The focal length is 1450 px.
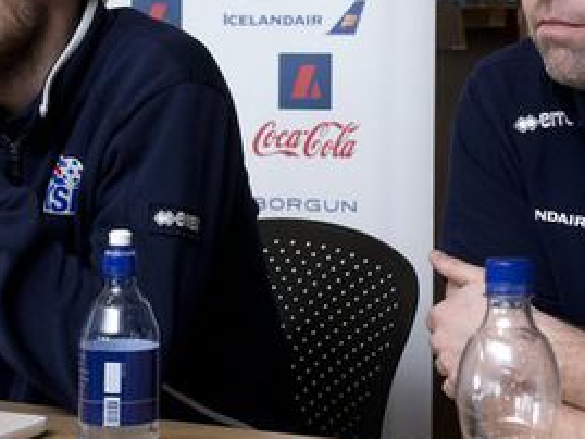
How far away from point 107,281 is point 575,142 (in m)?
0.61

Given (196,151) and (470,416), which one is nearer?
(470,416)

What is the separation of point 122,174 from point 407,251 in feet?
5.23

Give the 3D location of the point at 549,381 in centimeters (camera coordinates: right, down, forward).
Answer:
(23, 14, 131)

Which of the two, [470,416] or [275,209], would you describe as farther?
[275,209]

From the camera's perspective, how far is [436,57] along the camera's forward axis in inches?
143

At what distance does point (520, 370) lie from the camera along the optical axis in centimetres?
131

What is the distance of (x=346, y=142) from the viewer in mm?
3451

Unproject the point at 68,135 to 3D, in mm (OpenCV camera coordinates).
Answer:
(-311, -116, 2001)

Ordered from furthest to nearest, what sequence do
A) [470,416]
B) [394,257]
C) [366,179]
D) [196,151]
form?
[366,179], [394,257], [196,151], [470,416]

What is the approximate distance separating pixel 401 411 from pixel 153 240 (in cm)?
156

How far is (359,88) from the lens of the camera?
343 centimetres

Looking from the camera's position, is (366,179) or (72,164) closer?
(72,164)

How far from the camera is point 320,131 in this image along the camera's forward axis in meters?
3.46

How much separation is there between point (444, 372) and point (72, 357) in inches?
17.3

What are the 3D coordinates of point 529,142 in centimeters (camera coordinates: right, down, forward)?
(30, -10, 185)

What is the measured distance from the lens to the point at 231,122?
6.47 ft

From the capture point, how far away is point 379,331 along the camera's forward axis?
233 cm

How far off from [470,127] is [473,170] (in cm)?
6

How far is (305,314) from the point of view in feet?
7.91

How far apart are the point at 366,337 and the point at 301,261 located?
0.60 ft

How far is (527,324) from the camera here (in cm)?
127

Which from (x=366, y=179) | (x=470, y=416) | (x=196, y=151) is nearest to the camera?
(x=470, y=416)
